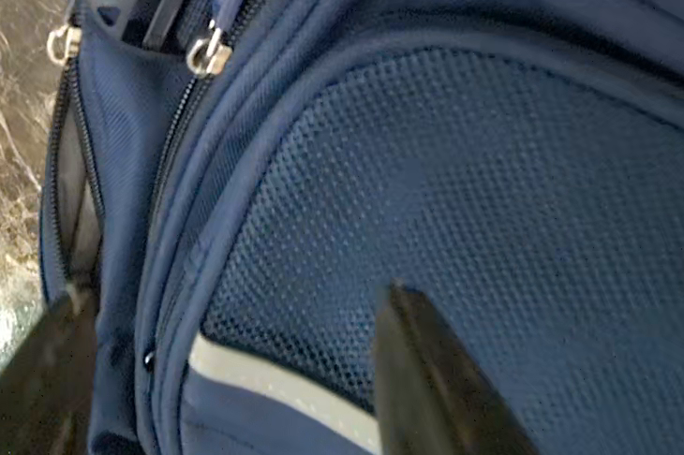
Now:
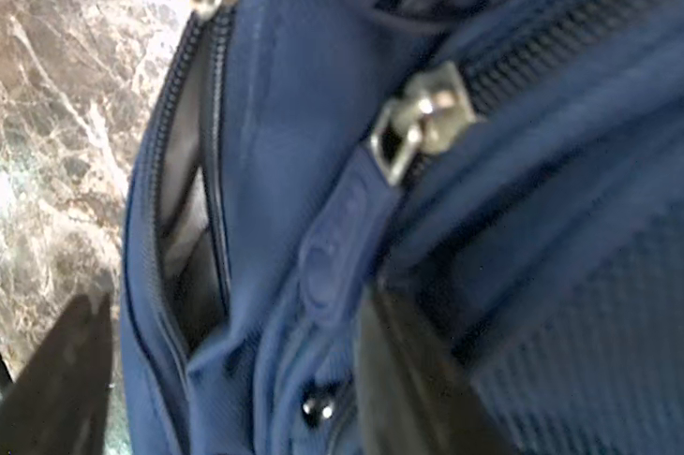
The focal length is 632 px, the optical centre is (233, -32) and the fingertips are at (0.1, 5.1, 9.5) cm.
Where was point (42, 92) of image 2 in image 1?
[13, 165]
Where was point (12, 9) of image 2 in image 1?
out of view
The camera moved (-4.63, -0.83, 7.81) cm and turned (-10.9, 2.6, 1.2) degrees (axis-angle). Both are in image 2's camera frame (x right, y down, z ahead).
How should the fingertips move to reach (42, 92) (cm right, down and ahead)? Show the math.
Same point in image 1: (13, 165)
Lens distortion: small
With the camera's turn undone = (13, 165) rotated by (10.9, -2.6, -1.2) degrees = (-7, 46)
Disparity in x = -7 - 42 = -49 px
Pixels from centre = -7 - 233 = -240 px
Depth = (focal length * move right - pixels from centre * move ahead) / disparity = (632 * (-4.63) - (-240) * 7.81) / (-49) = (-2926.16 - (-1874.4)) / (-49) = -1051.76 / (-49) = 21.5 cm
Right of the camera: about -6.5 cm
Down from the camera: about 3.9 cm
From the fingertips = (right, down, depth) - fingertips = (-6.5, 3.9, 21.5) - (0.1, 5.1, 9.5) = (-6.6, -1.2, 12.0) cm
Would the fingertips close on that exact spot? no
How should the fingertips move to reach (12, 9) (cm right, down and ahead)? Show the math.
Same point in image 1: out of view, so can't triangulate
Depth by eye: about 20.9 cm
Right of the camera = (x - centre x) * depth / focal length = (12 - 233) * 20.9 / 632 = -7.3 cm
Down from the camera = (y - centre y) * depth / focal length = (9 - (-32)) * 20.9 / 632 = 1.4 cm
From the fingertips = (right, down, depth) - fingertips = (-7.3, 1.4, 20.9) - (0.1, 5.1, 9.5) = (-7.4, -3.7, 11.4) cm
Would the fingertips close on that exact spot? no
